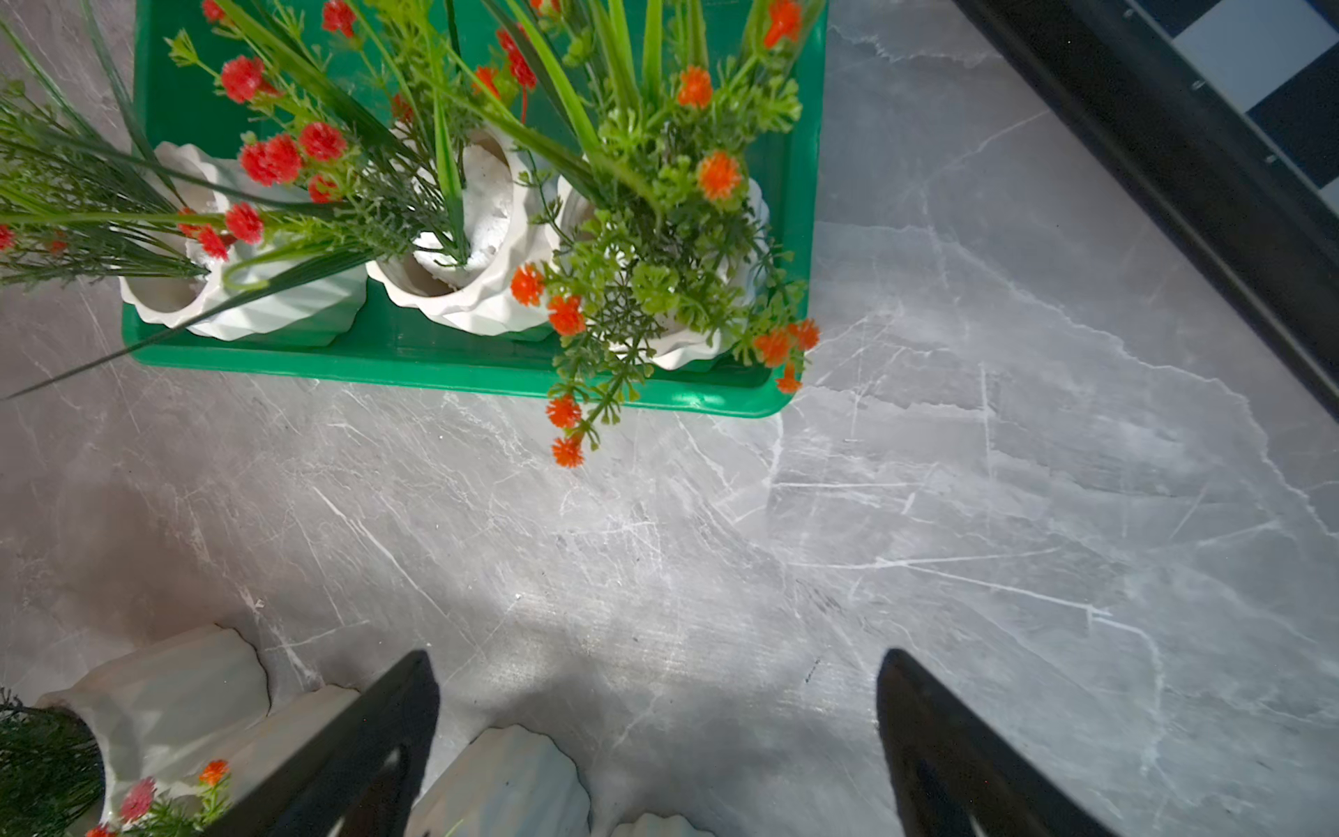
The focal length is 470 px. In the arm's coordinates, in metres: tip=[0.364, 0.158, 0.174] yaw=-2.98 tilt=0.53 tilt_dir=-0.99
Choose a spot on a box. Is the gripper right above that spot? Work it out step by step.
Box: at (450, 362)
Where the gripper would land: (727, 514)
Error right in the picture ~ -0.123 m
Error up in the picture ~ 0.072 m
Picture right, in the arm's axes = (cos(yaw), sin(yaw)) = (cos(-2.98), sin(-2.98)) = (-0.987, -0.161)
Picture up, in the arm's axes = (-sin(yaw), cos(yaw)) = (0.161, -0.987)
Move = error right * picture right + error up * picture up = -0.123 * (-0.987, -0.161) + 0.072 * (0.161, -0.987) = (0.133, -0.051) m
New position = tip + move = (0.364, 0.158) + (0.133, -0.051) = (0.497, 0.107) m
Distance to move = sqrt(0.133**2 + (-0.051)**2) = 0.142 m
Lined up (within 0.02 m)? 0.142 >= 0.02, so no
